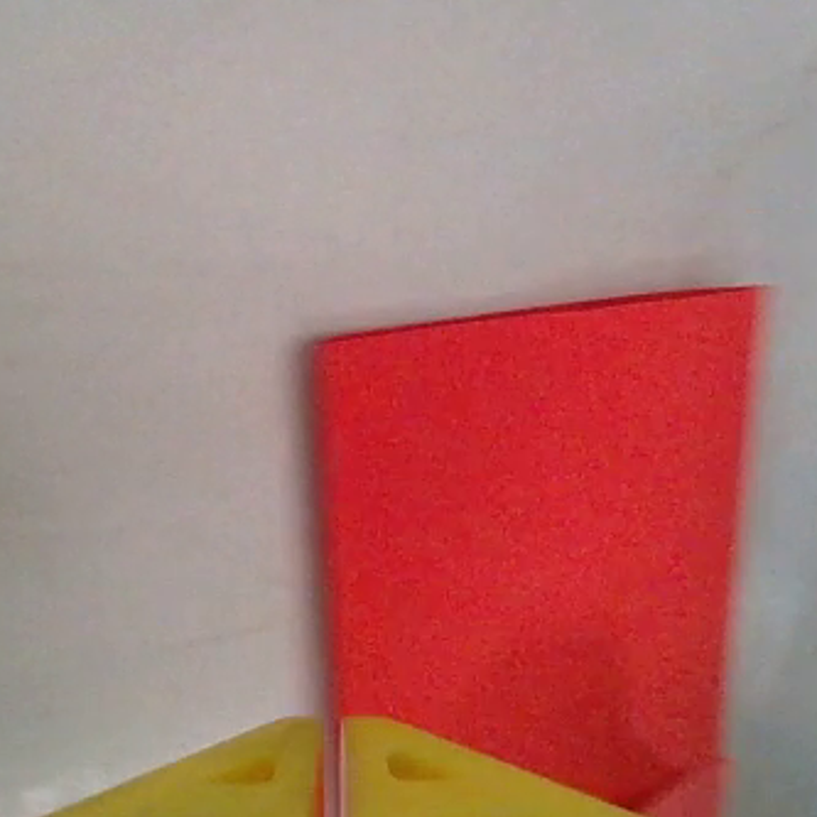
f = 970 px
Input: gripper to the red paper seen at (x=528, y=469): go left or go right?
Output: right
